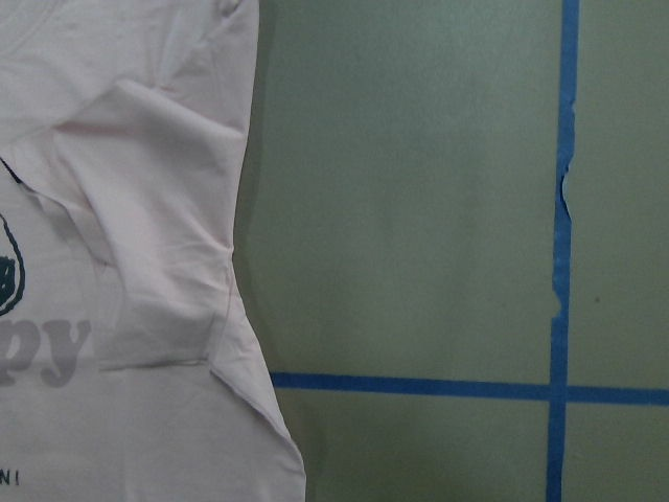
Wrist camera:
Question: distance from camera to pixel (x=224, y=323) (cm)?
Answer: Close to 29.0 cm.

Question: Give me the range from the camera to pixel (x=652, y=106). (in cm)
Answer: Around 28.8 cm.

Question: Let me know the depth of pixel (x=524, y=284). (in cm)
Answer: That's 29.1 cm.

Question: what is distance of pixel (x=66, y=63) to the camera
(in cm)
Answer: 31.5 cm.

